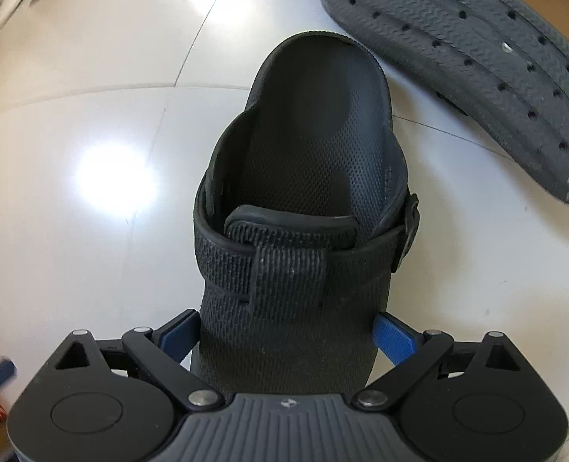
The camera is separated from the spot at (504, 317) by 27.7cm.
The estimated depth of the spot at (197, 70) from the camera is 31.5cm.
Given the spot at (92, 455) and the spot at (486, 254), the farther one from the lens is the spot at (486, 254).
